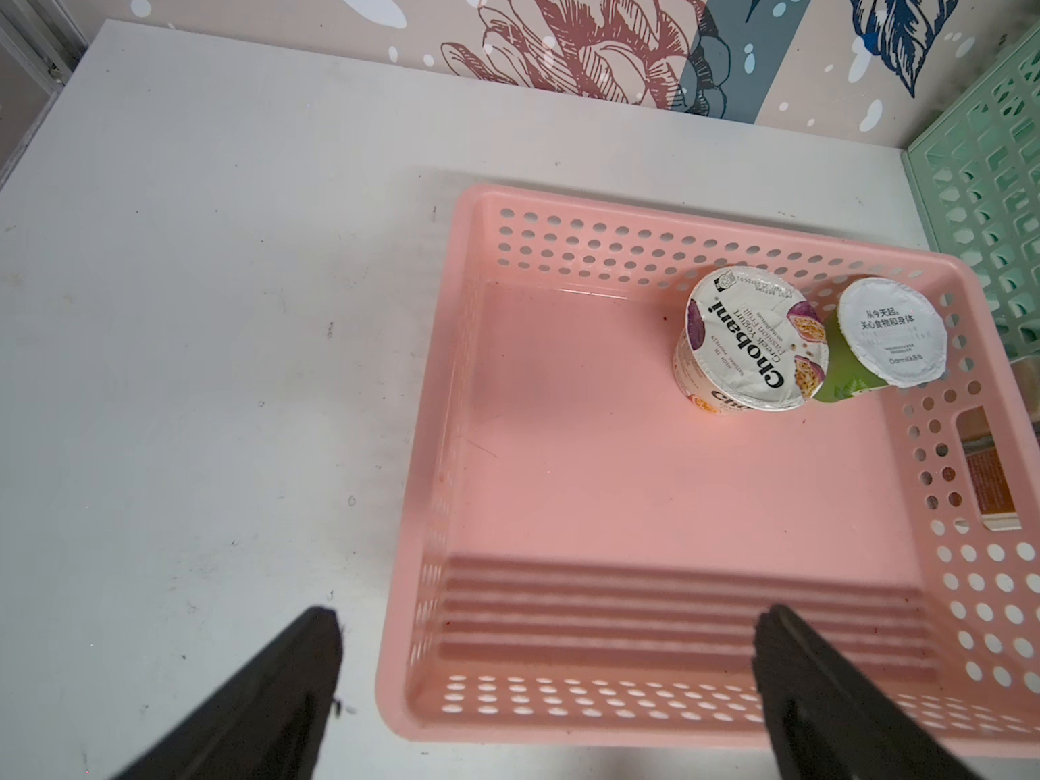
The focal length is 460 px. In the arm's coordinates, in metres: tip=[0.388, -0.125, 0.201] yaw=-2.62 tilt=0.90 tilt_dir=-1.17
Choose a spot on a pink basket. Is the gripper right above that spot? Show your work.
Pink basket: at (612, 522)
Where the gripper would land: (501, 598)
Offset right in the image ≈ 0.069 m
Offset up in the image ≈ 0.040 m
Image right, in the arm's axes = (cos(yaw), sin(yaw)) = (cos(-2.62), sin(-2.62)) = (-0.867, -0.498)
Image up, in the arm's axes = (-sin(yaw), cos(yaw)) = (0.498, -0.867)
Move = offset right · image right + offset up · image up = 0.069 · (-0.867, -0.498) + 0.040 · (0.498, -0.867) = (-0.040, -0.069) m
New position = tip + move = (0.388, -0.125) + (-0.040, -0.069) = (0.348, -0.194) m
Length of the move = √((-0.040)² + (-0.069)²) = 0.080 m
Lined up (within 0.02 m)? 0.080 ≥ 0.02, so no
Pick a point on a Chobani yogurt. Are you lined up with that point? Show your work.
Chobani yogurt: at (752, 345)
Where the gripper would land: (501, 598)
Offset right in the image ≈ 0.148 m
Offset up in the image ≈ 0.133 m
Image right, in the arm's axes = (cos(yaw), sin(yaw)) = (cos(-2.62), sin(-2.62)) = (-0.867, -0.498)
Image up, in the arm's axes = (-sin(yaw), cos(yaw)) = (0.498, -0.867)
Move = offset right · image right + offset up · image up = 0.148 · (-0.867, -0.498) + 0.133 · (0.498, -0.867) = (-0.062, -0.189) m
New position = tip + move = (0.388, -0.125) + (-0.062, -0.189) = (0.326, -0.314) m
Length of the move = √((-0.062)² + (-0.189)²) = 0.199 m
Lined up (within 0.02 m)? 0.199 ≥ 0.02, so no
